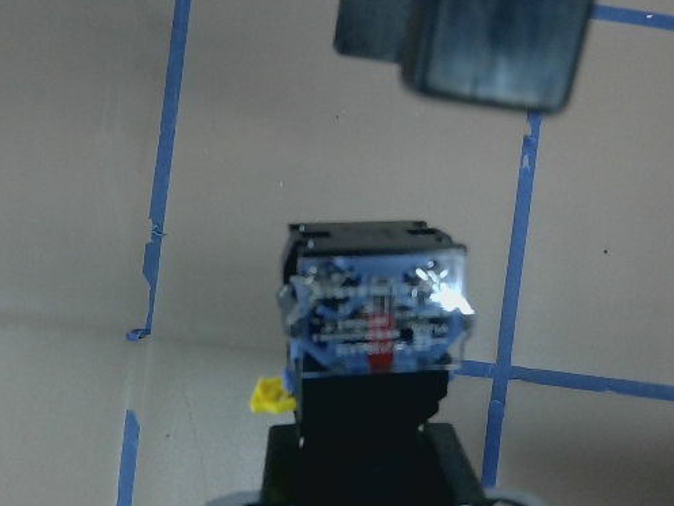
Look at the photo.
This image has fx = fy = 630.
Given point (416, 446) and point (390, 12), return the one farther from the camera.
point (390, 12)
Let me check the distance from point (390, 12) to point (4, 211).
approximately 34.2 centimeters
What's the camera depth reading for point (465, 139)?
approximately 42.0 centimeters
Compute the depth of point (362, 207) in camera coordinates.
approximately 41.6 centimeters
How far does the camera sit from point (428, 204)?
approximately 41.9 centimeters
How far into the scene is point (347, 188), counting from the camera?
approximately 41.7 centimeters
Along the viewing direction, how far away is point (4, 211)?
approximately 40.3 centimeters
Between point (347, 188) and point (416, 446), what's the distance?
approximately 29.8 centimeters
